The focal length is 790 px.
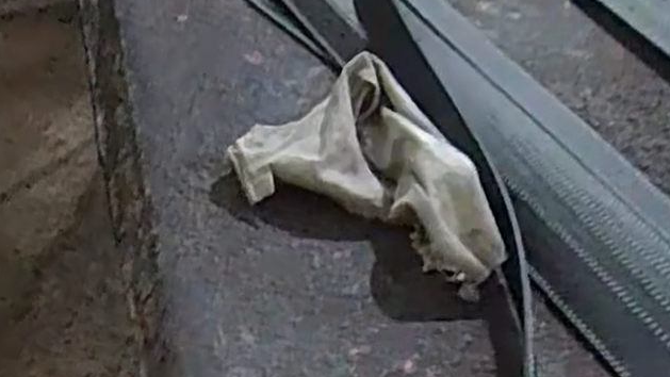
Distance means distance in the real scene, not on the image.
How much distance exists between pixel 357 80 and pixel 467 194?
135 millimetres

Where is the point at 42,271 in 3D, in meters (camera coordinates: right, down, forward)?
(-0.682, 0.192, 1.797)

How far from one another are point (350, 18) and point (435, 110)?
17.1 cm

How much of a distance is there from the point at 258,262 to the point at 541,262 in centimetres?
16.8

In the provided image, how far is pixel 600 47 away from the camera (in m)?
0.70

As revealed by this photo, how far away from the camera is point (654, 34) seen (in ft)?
2.30

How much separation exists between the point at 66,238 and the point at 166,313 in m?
1.54

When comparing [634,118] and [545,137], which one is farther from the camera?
[634,118]

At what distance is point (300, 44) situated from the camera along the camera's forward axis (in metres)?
0.69

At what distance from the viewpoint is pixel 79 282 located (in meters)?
1.77

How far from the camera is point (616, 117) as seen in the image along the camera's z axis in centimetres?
62.5

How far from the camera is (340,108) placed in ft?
1.72

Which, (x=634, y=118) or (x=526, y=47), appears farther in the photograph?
(x=526, y=47)

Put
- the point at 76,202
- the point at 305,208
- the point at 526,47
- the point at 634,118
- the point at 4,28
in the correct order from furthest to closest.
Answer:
the point at 4,28
the point at 76,202
the point at 526,47
the point at 634,118
the point at 305,208

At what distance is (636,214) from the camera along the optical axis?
1.623 ft

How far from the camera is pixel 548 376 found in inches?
16.59

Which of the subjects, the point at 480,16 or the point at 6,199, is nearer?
the point at 480,16

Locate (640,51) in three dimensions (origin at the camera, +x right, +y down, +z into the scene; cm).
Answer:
(26.1, -11.7, 69.4)

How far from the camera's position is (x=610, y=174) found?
0.53 m

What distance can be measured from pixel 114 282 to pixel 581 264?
1.42 m

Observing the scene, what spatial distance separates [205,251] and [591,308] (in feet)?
0.74

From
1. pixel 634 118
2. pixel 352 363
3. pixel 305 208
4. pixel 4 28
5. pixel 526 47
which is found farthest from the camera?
pixel 4 28

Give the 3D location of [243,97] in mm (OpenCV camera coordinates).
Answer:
(-74, -73, 630)
